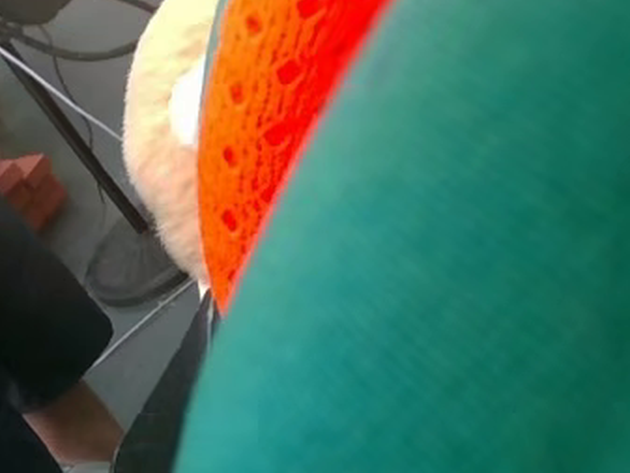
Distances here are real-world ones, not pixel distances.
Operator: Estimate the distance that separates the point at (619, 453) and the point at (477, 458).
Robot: 0.4in
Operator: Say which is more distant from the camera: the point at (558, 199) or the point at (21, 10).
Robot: the point at (21, 10)
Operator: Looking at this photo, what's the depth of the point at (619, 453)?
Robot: 2.2in
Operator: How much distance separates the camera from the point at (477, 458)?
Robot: 2.1in
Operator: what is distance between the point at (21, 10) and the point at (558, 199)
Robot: 15.4in
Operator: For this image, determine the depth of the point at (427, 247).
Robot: 2.1in
